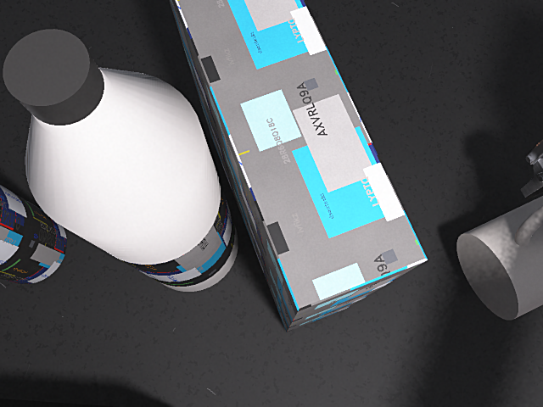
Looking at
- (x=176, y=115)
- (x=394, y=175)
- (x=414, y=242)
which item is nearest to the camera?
(x=414, y=242)

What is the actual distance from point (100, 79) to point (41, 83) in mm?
21

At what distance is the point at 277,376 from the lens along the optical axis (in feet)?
1.464

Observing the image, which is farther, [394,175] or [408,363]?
[394,175]

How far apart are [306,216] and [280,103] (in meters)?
0.053

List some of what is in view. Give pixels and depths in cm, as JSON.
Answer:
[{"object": "bottle", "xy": [121, 162], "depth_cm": 21.5}]

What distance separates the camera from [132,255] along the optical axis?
288 mm

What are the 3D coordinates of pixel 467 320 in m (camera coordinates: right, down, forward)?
(0.173, 0.103, 0.457)

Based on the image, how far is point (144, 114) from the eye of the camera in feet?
0.718

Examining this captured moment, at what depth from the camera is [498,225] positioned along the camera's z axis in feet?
1.279

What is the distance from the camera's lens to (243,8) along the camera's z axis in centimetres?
24.3

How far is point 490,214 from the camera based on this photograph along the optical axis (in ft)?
1.585

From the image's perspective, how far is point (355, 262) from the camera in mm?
210

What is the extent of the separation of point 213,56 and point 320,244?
3.90 inches

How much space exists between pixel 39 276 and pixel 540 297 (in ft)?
1.328

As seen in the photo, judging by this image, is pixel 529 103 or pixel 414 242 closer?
pixel 414 242

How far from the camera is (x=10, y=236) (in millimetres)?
377

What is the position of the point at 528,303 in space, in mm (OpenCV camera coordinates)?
(184, 72, 373)
